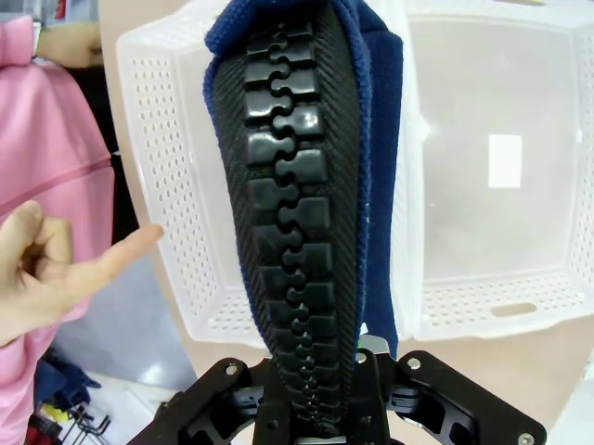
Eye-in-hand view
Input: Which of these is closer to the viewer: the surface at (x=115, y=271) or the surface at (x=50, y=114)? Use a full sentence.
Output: When the surface at (x=115, y=271) and the surface at (x=50, y=114) are compared by distance to the camera, the closer is the surface at (x=115, y=271).
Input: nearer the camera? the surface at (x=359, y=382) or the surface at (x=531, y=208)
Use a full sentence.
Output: Of the surface at (x=359, y=382) and the surface at (x=531, y=208), the lower depth value goes to the surface at (x=359, y=382).
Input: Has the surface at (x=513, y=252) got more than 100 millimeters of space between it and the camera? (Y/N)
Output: Y
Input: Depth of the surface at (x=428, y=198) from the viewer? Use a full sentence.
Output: The surface at (x=428, y=198) appears at a camera distance of 300 millimeters.
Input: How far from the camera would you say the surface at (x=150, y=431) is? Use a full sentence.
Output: In this image, the depth of the surface at (x=150, y=431) is roughly 74 millimeters.
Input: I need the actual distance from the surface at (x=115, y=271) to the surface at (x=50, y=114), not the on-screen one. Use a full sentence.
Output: The surface at (x=115, y=271) and the surface at (x=50, y=114) sit about 262 millimeters from each other.
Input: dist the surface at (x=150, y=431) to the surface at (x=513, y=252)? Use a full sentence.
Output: The segment joining the surface at (x=150, y=431) and the surface at (x=513, y=252) has a length of 354 millimeters.
